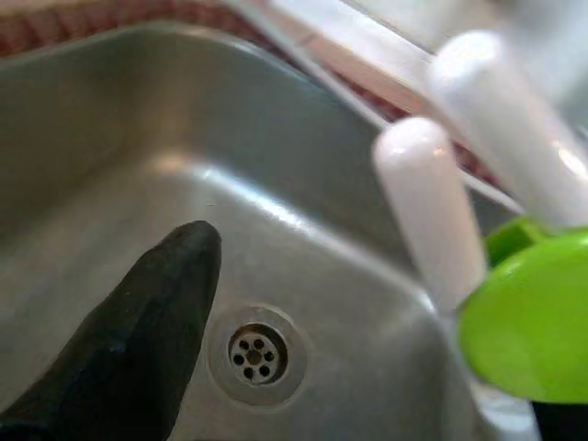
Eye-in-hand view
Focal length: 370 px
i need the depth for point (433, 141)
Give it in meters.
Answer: That's 0.069m.
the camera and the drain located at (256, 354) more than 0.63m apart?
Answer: No.
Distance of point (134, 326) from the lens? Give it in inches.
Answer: About 2.4in.
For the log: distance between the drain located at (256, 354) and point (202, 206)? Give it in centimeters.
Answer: Straight line: 14.5cm.
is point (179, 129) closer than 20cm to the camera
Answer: No.
